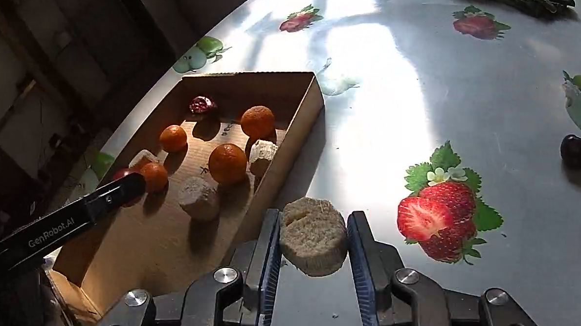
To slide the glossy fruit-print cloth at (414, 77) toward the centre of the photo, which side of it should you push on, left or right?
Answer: Right
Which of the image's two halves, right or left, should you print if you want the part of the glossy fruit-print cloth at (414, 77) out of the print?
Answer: Left
